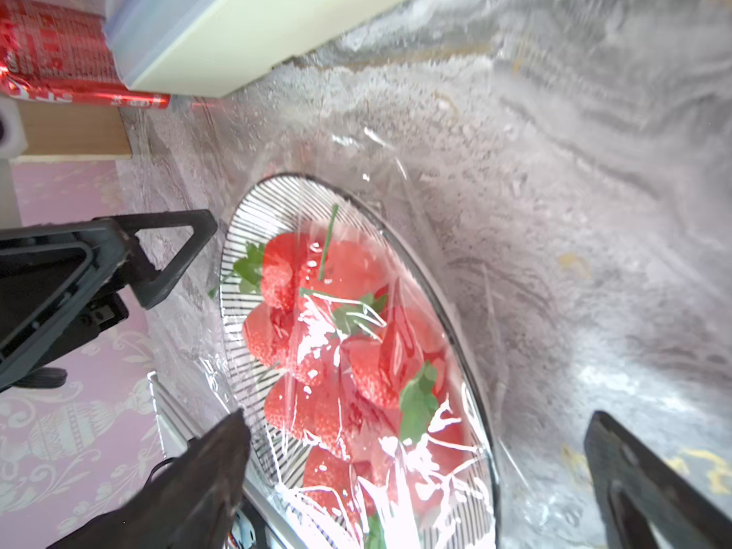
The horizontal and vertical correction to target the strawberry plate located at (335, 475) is 35 millimetres to the left and 66 millimetres down.
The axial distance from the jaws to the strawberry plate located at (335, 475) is 28 millimetres.
